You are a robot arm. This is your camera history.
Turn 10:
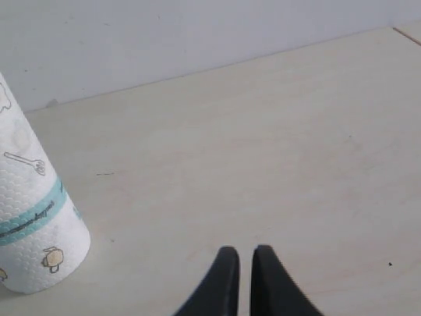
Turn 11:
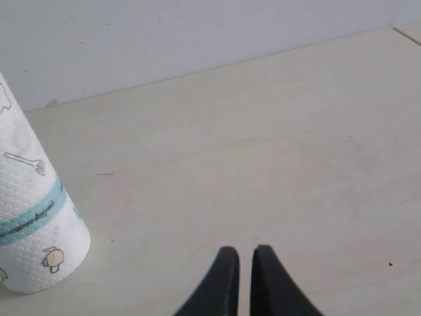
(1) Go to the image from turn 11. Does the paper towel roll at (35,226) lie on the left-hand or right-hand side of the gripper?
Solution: left
